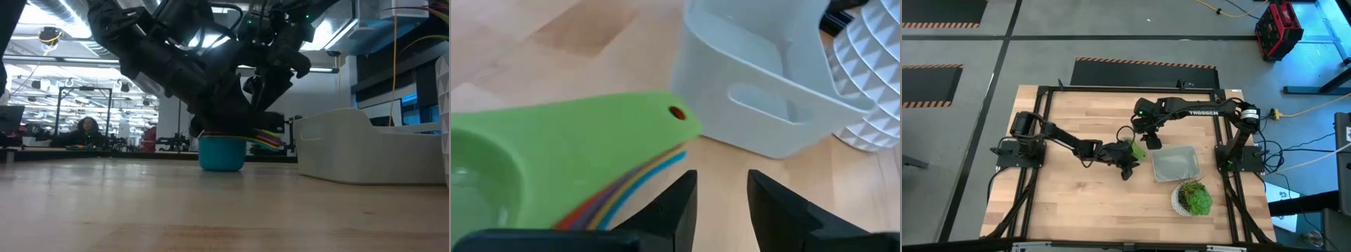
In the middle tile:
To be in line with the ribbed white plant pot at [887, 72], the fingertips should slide 14.9 cm to the right.
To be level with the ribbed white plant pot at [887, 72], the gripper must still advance 11.7 cm.
